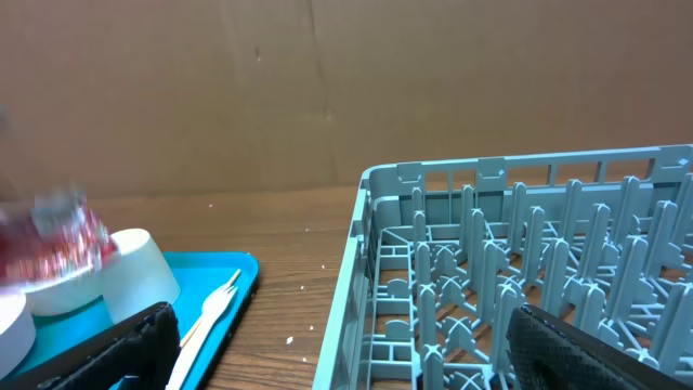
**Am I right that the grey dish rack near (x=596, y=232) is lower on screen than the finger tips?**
No.

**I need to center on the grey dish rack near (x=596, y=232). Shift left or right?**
right

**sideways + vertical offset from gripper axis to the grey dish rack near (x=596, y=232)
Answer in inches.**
right 9.1, then down 3.7

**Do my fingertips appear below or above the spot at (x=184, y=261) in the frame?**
Below.

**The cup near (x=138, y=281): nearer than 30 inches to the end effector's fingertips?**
Yes.

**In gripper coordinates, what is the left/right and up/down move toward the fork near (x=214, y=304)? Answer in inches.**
left 5.4, then down 7.5

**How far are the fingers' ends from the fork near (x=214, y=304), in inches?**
12.5

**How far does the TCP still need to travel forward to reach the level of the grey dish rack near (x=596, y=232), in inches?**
8.1

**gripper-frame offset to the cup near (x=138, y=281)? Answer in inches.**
left 8.5, then down 6.4, then forward 8.7

